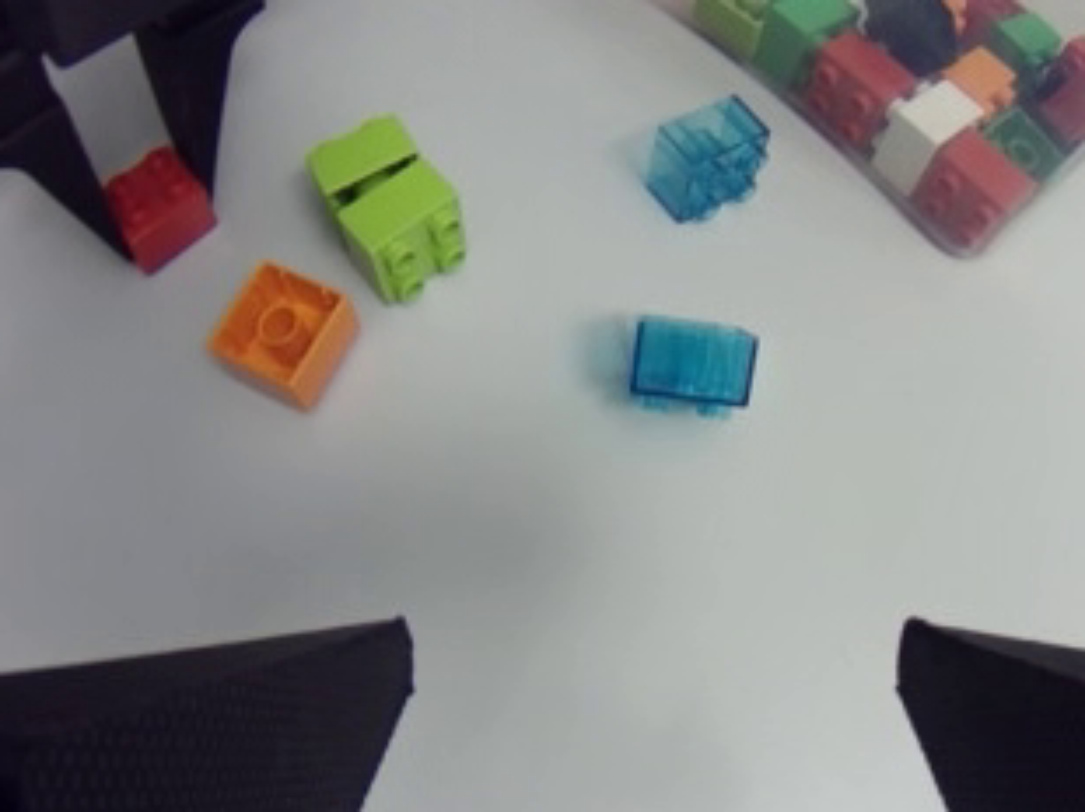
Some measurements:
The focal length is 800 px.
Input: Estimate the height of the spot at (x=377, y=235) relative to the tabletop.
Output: 3.1 cm
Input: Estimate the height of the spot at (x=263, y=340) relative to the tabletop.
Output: 1.9 cm
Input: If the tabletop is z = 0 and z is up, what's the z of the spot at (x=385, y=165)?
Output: 3.0 cm
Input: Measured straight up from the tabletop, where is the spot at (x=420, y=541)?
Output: 0.0 cm
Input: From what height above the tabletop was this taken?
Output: 21.3 cm
